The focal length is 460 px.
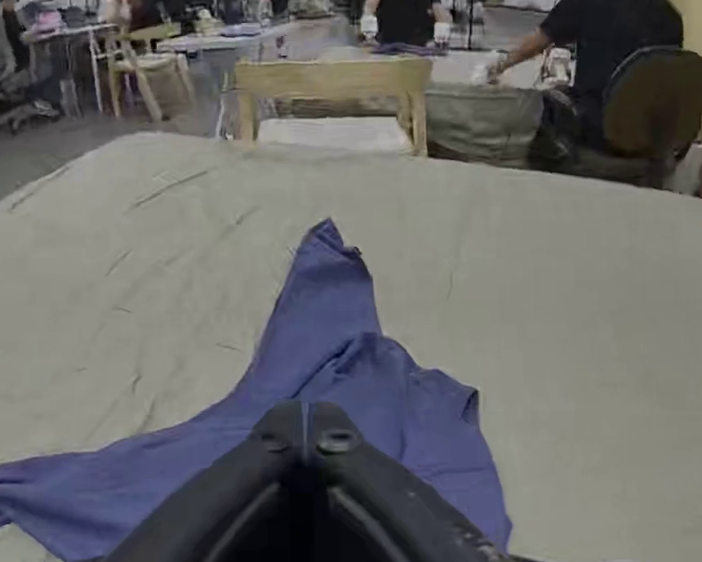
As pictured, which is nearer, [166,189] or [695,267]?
[695,267]

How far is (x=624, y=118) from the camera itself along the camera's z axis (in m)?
1.245

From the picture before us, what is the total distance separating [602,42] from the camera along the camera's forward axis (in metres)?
1.233

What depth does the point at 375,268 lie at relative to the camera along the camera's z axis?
27.71 inches

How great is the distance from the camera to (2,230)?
0.758 meters

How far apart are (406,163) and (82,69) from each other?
3.653 m

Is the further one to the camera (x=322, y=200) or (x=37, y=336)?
(x=322, y=200)

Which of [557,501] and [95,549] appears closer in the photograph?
[95,549]

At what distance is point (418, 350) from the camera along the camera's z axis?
1.841ft

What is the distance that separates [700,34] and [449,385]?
106.42 inches

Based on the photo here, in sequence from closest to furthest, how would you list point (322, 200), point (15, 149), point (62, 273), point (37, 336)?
point (37, 336) → point (62, 273) → point (322, 200) → point (15, 149)

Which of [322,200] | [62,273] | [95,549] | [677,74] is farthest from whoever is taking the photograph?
[677,74]

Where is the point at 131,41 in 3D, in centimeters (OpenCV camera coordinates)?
(-160.5, -171.9, 280.7)

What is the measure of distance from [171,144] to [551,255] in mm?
990

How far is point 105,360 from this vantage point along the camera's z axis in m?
0.525

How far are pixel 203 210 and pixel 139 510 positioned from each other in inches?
23.92

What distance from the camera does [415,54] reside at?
2.563 metres

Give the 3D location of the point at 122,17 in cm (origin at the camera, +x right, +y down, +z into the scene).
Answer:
(-188.2, -212.7, 306.4)

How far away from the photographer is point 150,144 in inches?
45.67

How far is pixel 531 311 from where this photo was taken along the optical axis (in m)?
0.615

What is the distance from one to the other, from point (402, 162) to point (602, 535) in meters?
0.881

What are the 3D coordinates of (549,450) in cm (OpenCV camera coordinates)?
(20.3, 17.8, 43.5)

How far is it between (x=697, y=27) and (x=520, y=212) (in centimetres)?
230.2
